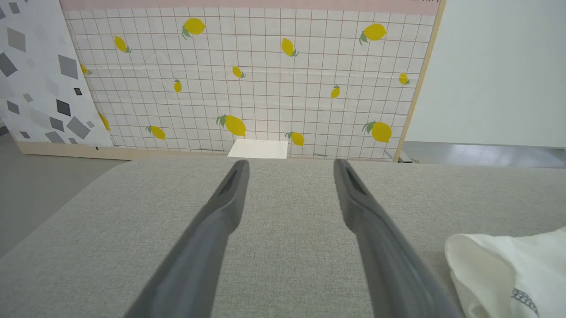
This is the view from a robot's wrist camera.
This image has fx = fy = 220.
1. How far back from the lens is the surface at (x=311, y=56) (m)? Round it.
0.76
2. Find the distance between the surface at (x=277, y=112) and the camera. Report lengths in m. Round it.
0.87
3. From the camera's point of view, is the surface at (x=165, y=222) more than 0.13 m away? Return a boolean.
True
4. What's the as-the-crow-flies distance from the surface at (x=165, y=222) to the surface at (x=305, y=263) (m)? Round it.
0.17
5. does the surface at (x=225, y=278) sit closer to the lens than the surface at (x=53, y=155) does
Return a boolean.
True
